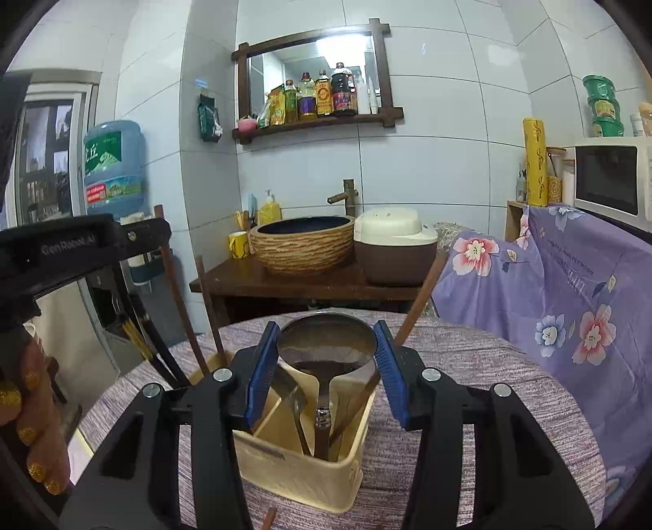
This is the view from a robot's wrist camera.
For this image, determine the depth of the spot at pixel (280,272). No need to be exact.
Answer: 79 centimeters.
The spot at pixel (397,142) and the spot at pixel (482,336): distance? No need to be exact.
Answer: 86 centimeters.
Which is farther away in this picture, the spot at pixel (482,336) or the spot at pixel (486,135)?
Answer: The spot at pixel (486,135).
Given the spot at pixel (322,236) and the spot at pixel (253,265), return the one farther from the camera.
Answer: The spot at pixel (253,265).
Could you estimate how far the spot at pixel (244,248) is from the camera? No need to be exact.
Answer: 106 centimeters.
